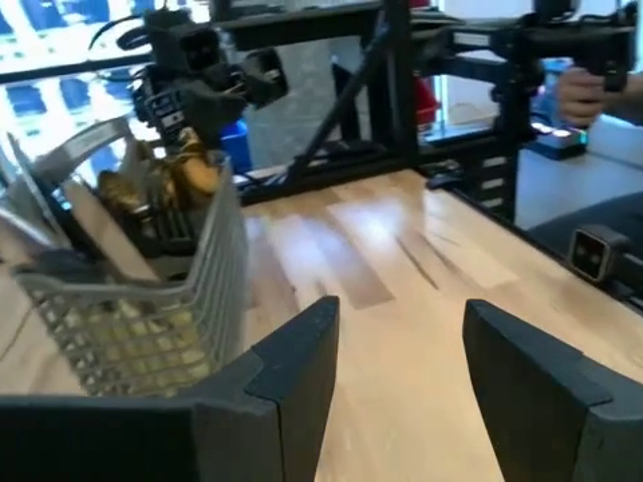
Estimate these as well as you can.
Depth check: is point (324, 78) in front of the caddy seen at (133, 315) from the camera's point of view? no
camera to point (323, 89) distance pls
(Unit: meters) Roughly 2.322 m.
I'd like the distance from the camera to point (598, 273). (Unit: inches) Close to 15.4 in.
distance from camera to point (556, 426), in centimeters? Somewhere near 6.0 cm.
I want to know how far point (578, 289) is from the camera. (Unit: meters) It's roughly 0.407 m from the lens.
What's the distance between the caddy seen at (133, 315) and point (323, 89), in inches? It's about 87.4 in.
